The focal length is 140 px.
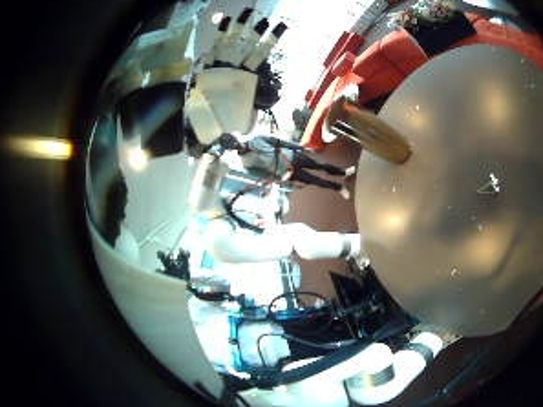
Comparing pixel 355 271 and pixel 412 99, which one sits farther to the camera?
pixel 355 271

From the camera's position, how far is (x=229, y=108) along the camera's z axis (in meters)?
0.173

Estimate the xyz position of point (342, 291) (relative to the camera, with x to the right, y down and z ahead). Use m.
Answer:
(0.231, 0.347, 0.433)

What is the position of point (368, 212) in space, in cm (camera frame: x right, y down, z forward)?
(34.8, 4.7, 42.2)

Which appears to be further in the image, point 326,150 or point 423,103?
point 326,150

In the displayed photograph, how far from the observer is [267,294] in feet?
10.842

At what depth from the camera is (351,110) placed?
22.4 centimetres

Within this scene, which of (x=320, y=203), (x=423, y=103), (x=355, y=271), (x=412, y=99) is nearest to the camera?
(x=423, y=103)

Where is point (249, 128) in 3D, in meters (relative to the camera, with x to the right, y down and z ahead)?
(-0.040, -0.110, 0.199)

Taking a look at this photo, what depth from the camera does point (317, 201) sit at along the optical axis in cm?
257.8

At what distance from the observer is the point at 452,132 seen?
0.099 metres

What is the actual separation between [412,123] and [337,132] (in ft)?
0.970

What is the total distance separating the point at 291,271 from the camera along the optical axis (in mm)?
3597

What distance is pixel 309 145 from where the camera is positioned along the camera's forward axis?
2.623 metres

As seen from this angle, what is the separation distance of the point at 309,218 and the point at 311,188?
2.191ft

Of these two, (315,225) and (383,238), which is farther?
(315,225)

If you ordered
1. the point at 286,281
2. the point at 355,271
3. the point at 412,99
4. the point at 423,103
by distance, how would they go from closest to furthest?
1. the point at 423,103
2. the point at 412,99
3. the point at 355,271
4. the point at 286,281

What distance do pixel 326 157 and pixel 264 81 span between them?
270.9cm

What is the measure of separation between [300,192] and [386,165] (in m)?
3.358

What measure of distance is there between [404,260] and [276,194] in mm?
5186

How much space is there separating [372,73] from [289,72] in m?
3.744

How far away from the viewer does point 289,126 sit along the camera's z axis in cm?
458.4

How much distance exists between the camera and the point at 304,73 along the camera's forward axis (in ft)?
10.550
